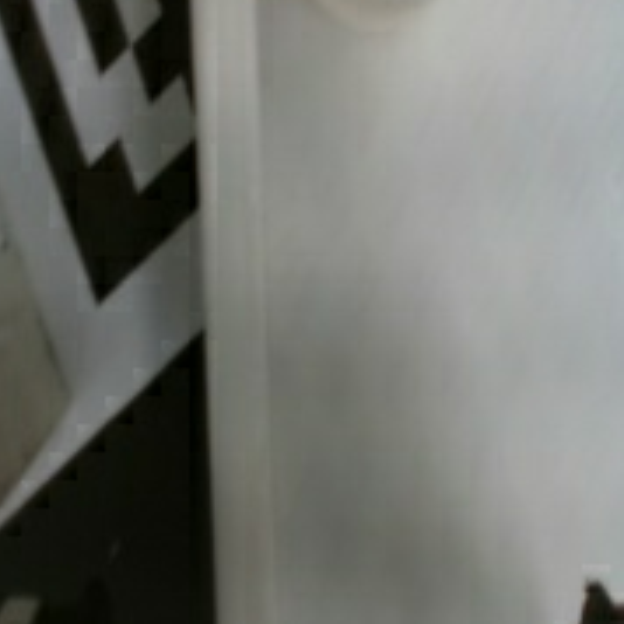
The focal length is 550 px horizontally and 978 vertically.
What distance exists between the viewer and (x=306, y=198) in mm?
97

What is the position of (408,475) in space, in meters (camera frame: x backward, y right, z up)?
(-0.104, 0.018, -0.017)

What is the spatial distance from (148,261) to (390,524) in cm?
5.2

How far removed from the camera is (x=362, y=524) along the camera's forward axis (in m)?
0.10

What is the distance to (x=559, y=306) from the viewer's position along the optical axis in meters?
0.10

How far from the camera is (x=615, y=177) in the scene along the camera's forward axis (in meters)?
0.10

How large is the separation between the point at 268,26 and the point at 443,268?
0.04 m

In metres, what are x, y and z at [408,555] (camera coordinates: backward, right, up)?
(-0.105, 0.018, -0.026)

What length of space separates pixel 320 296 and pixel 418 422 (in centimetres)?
2.3

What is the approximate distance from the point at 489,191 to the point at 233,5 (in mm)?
48

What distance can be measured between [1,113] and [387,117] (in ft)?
0.21

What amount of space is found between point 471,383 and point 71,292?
0.237ft

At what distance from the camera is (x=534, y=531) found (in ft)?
0.35

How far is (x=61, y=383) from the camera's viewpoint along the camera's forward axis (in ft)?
0.32

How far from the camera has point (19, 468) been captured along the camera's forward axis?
7.8 cm

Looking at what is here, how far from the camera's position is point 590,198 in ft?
0.33

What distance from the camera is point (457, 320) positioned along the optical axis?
0.331 ft

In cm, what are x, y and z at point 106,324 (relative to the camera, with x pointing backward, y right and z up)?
(-9.8, -3.6, -0.1)
